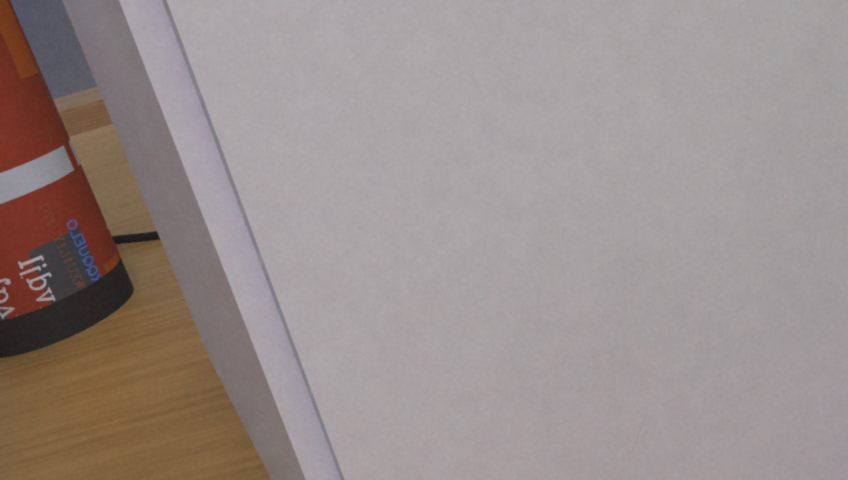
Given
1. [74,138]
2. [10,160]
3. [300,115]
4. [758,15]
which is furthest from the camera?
[74,138]

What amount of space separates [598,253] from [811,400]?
0.165 ft

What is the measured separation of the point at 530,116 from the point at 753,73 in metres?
0.035

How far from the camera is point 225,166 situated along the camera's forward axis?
0.097m

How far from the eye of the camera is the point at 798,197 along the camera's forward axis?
0.422 feet

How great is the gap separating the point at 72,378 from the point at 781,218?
24.5 centimetres

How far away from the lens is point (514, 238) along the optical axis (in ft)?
0.364

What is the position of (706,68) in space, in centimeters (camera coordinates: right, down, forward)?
(3.8, -2.3, 11.7)

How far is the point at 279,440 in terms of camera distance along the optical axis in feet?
0.416

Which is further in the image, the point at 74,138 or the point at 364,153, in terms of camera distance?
the point at 74,138

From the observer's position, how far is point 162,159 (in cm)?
12.3

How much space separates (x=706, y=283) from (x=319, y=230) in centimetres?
5.8

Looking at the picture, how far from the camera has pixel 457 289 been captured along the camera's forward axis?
10.9cm

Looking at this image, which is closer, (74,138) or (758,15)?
(758,15)

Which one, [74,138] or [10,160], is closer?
[10,160]

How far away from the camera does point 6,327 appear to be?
329 millimetres

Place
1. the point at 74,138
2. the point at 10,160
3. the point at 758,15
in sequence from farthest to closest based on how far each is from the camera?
1. the point at 74,138
2. the point at 10,160
3. the point at 758,15

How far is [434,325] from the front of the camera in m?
0.109

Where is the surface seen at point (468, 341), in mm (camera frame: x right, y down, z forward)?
(6, 13, 112)

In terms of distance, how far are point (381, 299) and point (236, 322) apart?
22 millimetres

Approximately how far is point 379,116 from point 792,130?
0.063 m

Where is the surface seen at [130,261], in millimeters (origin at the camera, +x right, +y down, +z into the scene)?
(-137, 10, 410)

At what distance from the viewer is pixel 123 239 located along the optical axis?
1.444ft
